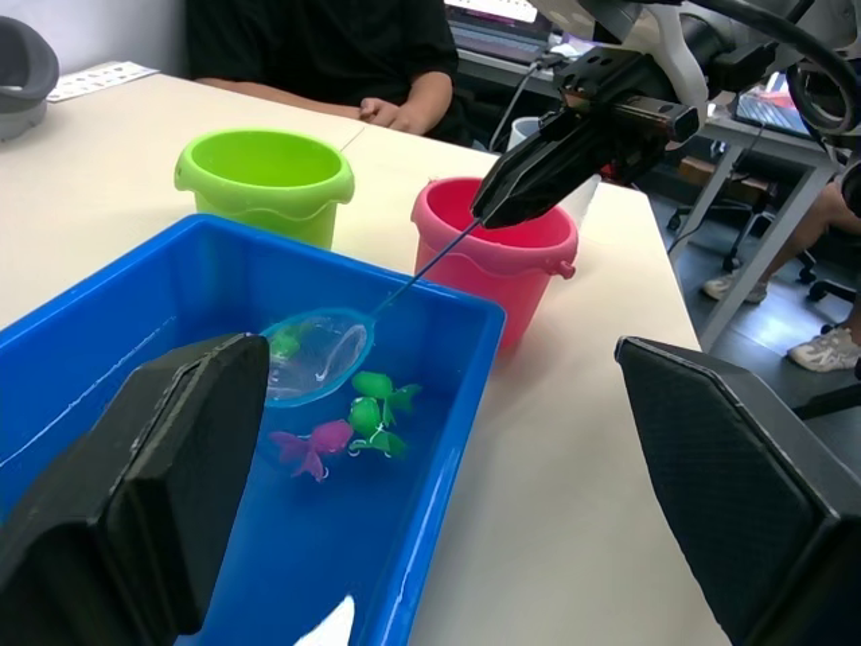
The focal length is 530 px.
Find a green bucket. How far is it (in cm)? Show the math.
Pixel: (244, 187)
Edges: (181, 152), (346, 202)
Size in the image = sqrt((346 - 181)^2 + (202 - 152)^2) = 172 px
Real size: about 11.0 cm
Depth = focal length * real size / size in the image = 530 * 11.0 / 172 = 33.9 cm
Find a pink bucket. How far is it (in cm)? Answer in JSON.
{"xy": [503, 265], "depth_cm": 28.4}
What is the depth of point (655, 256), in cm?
54.5
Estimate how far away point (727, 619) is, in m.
0.066
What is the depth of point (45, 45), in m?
0.578
